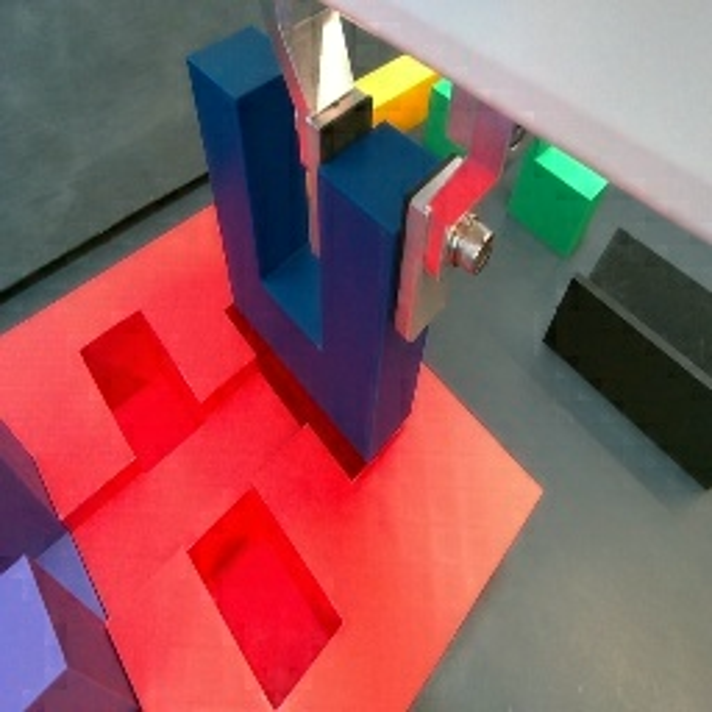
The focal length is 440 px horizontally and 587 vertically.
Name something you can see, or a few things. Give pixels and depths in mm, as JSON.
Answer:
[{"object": "red board", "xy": [418, 502], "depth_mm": 196}]

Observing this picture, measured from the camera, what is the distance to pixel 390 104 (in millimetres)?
399

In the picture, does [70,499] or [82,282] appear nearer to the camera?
[70,499]

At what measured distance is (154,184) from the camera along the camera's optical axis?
1.156 feet

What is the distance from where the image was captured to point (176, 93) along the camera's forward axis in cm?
35.8

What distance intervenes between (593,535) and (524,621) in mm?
62

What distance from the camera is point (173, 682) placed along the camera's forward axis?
0.516ft

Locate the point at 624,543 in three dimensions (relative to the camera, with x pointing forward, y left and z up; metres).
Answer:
(0.248, -0.159, -0.080)

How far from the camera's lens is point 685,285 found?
0.303 m

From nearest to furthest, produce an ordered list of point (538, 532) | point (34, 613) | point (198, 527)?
point (34, 613) < point (198, 527) < point (538, 532)

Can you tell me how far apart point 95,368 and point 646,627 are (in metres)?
0.312

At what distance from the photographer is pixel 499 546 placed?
0.188 metres

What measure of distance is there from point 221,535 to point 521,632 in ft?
0.513

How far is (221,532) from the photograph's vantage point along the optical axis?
20.4cm

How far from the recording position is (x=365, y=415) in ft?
0.560

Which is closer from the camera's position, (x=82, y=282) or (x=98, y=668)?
(x=98, y=668)

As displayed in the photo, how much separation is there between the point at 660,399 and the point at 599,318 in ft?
0.167

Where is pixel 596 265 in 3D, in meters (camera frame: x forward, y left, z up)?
(0.333, -0.192, 0.054)
